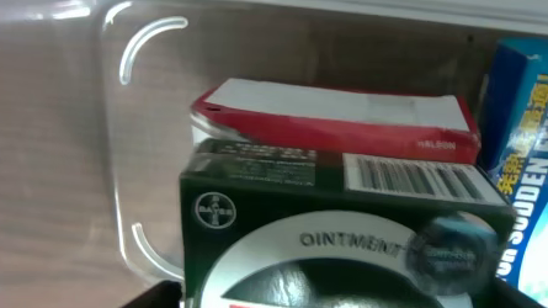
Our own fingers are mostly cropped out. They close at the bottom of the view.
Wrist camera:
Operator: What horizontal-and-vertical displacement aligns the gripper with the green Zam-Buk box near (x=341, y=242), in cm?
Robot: right: 0.5, then up: 2.6
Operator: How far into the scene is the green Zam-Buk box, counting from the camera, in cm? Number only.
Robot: 7.3
